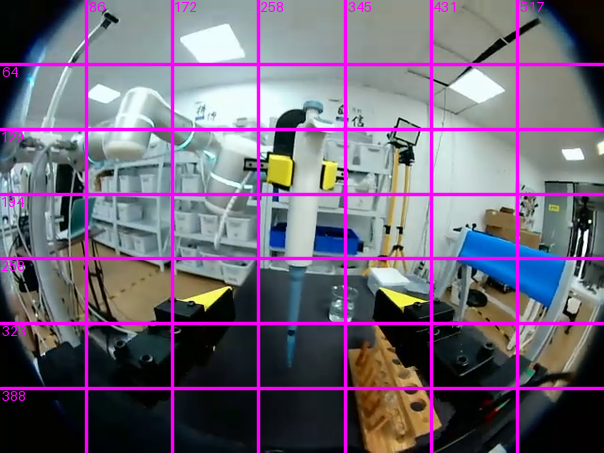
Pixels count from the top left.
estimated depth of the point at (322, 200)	1.8 m
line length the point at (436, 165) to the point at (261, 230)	2.4 m
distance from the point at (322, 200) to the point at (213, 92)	2.3 m
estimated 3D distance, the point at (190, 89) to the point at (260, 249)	2.7 m
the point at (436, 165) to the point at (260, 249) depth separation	0.4 m
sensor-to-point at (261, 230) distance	1.9 m
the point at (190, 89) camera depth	2.2 m
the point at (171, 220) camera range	1.9 m
